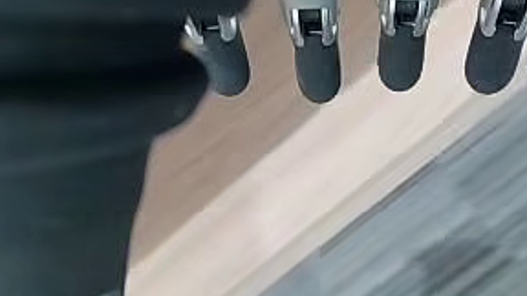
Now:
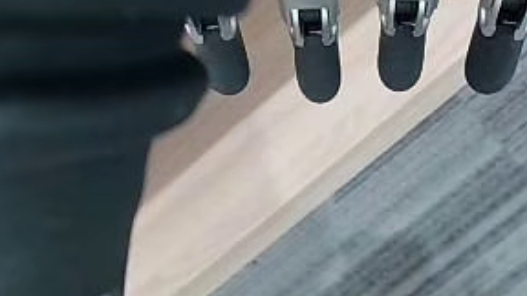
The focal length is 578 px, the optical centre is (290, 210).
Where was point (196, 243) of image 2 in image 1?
[192, 289]
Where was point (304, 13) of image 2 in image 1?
on the gripper
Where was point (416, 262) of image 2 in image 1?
out of view
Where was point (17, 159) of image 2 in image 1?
on the gripper
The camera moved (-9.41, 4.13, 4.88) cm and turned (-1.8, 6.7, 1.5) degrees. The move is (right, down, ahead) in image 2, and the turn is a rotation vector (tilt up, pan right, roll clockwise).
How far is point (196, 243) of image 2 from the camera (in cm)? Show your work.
In image 1: (192, 289)
Lens distortion: small
With the camera's turn undone = (192, 289) rotated by (1.8, -6.7, -1.5) degrees = (123, 276)
Disparity in x = 123 - 196 = -73 px
Pixels from centre = 123 - 290 = -167 px
Depth = (focal length × move right - pixels from centre × move ahead) / disparity = (578 × (-9.41) - (-167) × 4.88) / (-73) = (-5438.98 - (-814.96)) / (-73) = -4624.02 / (-73) = 63.3 cm
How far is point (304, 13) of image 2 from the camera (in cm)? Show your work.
In image 1: it moves with the camera, so can't triangulate
Depth by eye ≈ 14.7 cm
